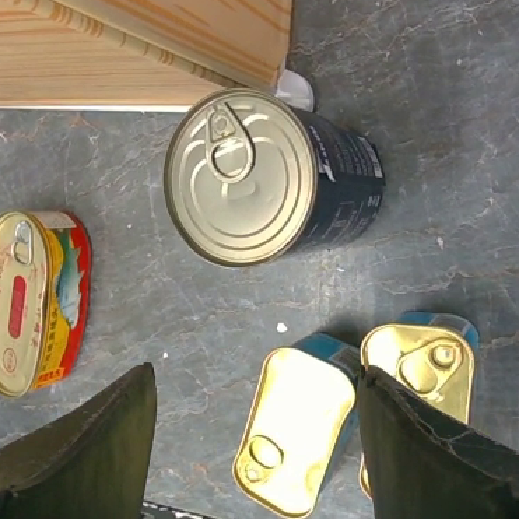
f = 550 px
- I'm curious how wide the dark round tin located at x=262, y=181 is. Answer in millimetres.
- 67mm
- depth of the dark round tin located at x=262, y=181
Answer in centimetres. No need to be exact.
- 23cm
